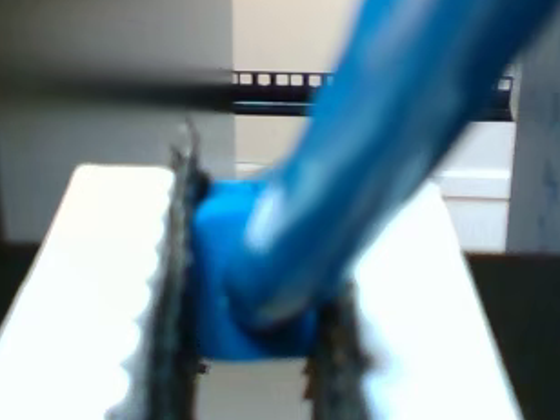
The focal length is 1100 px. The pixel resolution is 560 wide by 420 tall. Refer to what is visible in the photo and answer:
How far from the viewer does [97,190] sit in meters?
0.10

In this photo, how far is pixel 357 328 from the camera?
0.272ft

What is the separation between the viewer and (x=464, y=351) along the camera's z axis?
80 millimetres

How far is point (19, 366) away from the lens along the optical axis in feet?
0.25

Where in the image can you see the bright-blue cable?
(420,48)

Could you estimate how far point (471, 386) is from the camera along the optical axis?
0.251 ft
